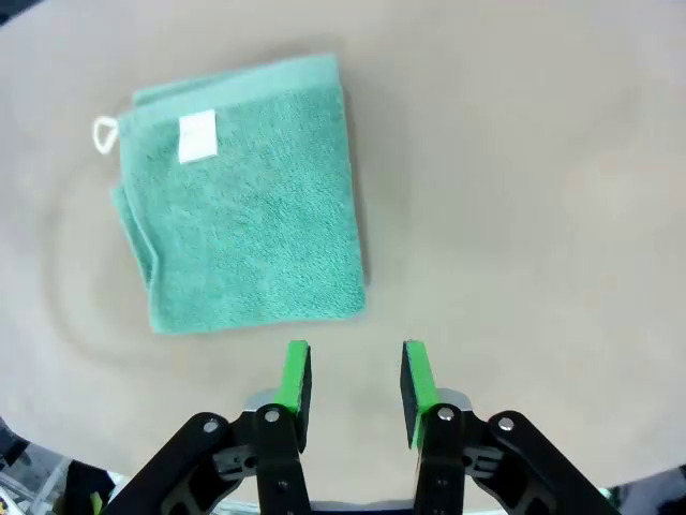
Query: Tell me the distance from the viewpoint to the towel at (248,230). Roughly is fine.
Result: The depth is 257 millimetres.
Query: In this picture, how far from the camera is pixel (598,377)? Roughly is fine.
Result: It's about 311 millimetres away.
Query: Can you tell how far pixel (535,60) is from the camera? Roughly is fine.
Result: I'd estimate 226 millimetres.
Query: Checking: how far is pixel (355,70) from my camera right now? Roughly is fine.
Result: Depth: 241 millimetres.
Query: Pixel (53,444) is how far from the camera? Roughly is fine.
Result: Approximately 446 millimetres.
Query: Need the camera-distance difference: pixel (534,410) minus pixel (280,464). Roughly is fine.
Result: The gap is 240 millimetres.
